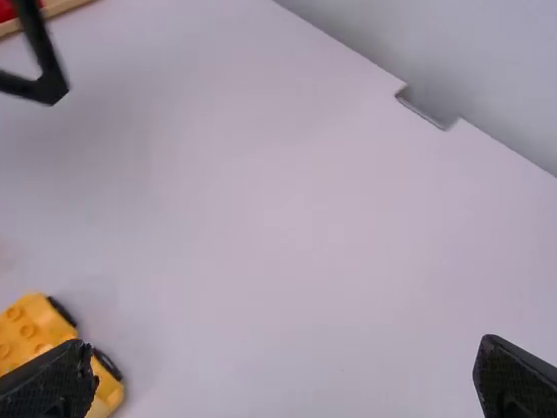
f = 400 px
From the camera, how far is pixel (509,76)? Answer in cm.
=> 37.1 cm.
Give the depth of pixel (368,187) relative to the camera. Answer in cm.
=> 34.8 cm.
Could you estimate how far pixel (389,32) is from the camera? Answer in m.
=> 0.432 m.
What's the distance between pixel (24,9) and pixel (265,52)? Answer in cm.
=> 29.8 cm.
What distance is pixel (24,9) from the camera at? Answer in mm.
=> 165 mm.
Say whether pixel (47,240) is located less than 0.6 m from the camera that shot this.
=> Yes.
